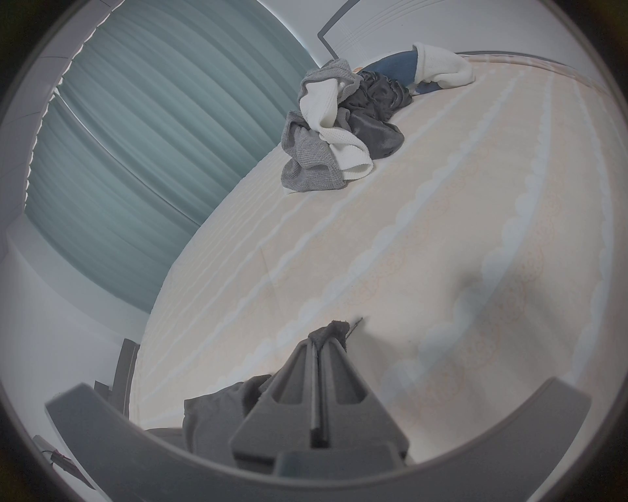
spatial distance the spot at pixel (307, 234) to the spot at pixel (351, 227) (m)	0.057
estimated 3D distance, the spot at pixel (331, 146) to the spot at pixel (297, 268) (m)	0.169
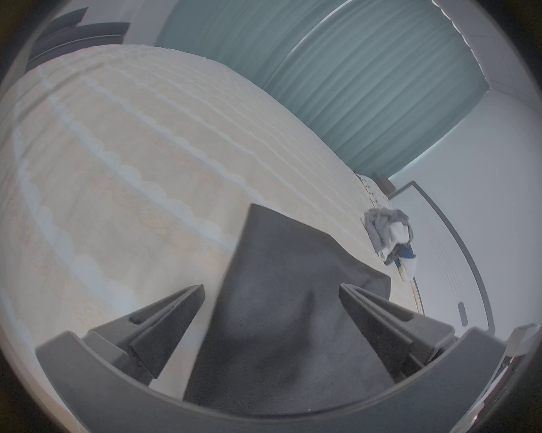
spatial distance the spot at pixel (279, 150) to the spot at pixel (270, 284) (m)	0.286
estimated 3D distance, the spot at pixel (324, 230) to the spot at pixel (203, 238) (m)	0.197
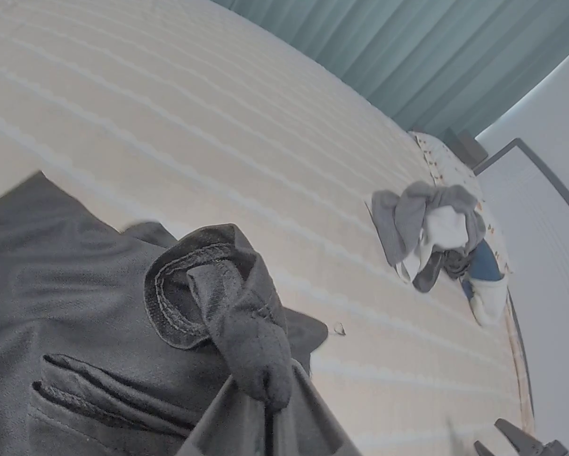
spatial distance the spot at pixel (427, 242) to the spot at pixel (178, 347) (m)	0.395
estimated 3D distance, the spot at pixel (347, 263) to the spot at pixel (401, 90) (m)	1.452
